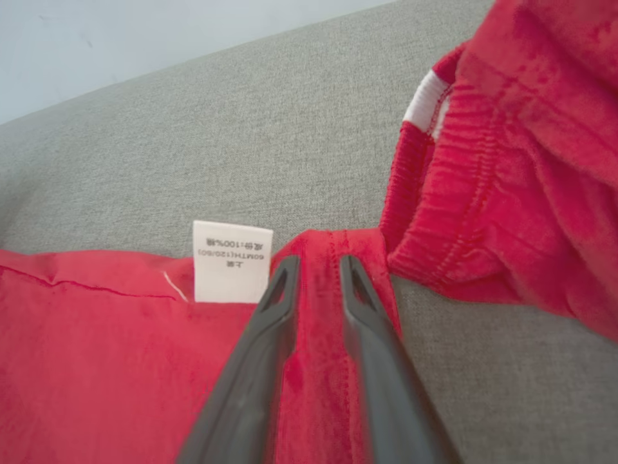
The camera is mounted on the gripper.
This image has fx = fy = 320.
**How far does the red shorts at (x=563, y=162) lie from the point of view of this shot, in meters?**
Approximately 0.063 meters

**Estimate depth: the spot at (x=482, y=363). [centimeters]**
Approximately 8.8 centimeters

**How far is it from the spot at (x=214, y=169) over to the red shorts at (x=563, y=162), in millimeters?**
Approximately 156 millimeters

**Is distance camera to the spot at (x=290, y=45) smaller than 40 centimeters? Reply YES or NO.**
YES

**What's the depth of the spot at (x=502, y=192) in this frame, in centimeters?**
Approximately 8.0 centimeters

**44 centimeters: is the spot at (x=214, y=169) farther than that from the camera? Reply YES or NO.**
NO

